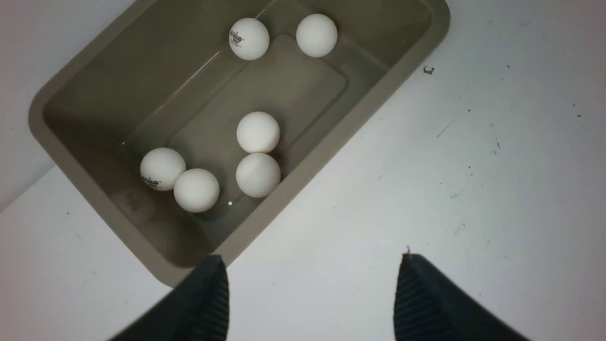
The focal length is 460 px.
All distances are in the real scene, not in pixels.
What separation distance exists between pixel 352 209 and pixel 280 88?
0.487 feet

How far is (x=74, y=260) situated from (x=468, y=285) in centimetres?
36.6

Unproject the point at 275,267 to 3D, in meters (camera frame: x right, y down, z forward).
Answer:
(-0.024, 0.087, 0.409)

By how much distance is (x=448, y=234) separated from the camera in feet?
1.334

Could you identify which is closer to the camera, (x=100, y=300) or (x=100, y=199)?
(x=100, y=199)

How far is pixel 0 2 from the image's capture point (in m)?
0.317

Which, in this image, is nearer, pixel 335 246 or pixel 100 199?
pixel 100 199

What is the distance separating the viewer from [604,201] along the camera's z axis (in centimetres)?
40.6

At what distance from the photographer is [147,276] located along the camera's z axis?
0.432 m

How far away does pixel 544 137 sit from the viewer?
433mm

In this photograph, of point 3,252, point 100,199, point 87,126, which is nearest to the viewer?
point 100,199

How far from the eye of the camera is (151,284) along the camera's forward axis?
0.429 metres

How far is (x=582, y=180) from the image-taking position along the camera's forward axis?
1.359 ft

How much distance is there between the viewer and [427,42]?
1.136 feet

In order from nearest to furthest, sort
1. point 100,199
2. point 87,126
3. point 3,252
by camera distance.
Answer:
1. point 100,199
2. point 87,126
3. point 3,252

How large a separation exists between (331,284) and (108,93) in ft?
0.840

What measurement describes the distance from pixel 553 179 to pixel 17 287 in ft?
1.683

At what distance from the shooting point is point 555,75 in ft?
1.496

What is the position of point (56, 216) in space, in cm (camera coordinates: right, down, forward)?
(-24.9, 4.7, 46.6)

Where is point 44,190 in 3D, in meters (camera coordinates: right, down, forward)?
(-0.268, 0.021, 0.477)

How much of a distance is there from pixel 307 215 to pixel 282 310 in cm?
8.7

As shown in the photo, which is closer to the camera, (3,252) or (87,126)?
(87,126)

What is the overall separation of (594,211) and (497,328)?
38.9 centimetres
